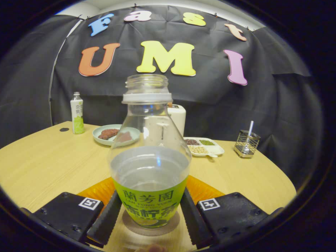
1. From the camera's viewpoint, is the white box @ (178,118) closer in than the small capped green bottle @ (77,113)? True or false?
True.
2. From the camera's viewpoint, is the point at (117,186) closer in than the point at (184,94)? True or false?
True.
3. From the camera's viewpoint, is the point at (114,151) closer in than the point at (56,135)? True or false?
True.
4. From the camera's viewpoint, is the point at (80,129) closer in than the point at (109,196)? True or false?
False.
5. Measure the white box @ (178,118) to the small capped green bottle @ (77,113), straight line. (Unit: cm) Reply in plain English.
That's roughly 43.3 cm.
